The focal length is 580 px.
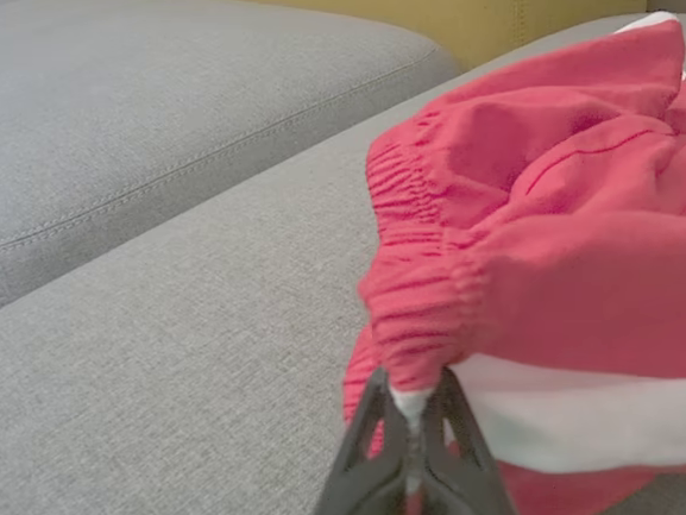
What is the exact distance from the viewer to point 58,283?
319 millimetres

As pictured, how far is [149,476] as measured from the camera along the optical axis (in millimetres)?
178

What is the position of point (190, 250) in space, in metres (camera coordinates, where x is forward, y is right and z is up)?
(0.306, -0.075, 0.002)

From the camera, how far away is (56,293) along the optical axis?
1.007 feet

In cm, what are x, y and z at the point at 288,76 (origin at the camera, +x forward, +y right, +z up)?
(60.0, -5.0, 17.2)

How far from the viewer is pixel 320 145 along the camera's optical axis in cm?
40.2

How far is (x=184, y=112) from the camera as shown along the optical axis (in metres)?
0.556

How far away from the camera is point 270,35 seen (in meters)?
0.706

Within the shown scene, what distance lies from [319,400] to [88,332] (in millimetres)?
121

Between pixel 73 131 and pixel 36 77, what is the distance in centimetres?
18.7

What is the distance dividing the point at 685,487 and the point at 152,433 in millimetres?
166

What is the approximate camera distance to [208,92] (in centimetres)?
58.2

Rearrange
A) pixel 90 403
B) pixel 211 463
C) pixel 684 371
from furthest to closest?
pixel 90 403 → pixel 211 463 → pixel 684 371

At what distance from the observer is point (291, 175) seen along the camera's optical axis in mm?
364

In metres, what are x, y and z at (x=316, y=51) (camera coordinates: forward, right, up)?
(0.642, -0.024, 0.211)

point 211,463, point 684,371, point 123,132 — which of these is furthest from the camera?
point 123,132

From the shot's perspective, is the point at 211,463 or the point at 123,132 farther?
the point at 123,132

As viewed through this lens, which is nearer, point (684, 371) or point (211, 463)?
point (684, 371)

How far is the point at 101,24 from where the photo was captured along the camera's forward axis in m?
0.875

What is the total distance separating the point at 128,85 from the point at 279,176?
1.028 feet

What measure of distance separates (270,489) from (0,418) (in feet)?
0.388
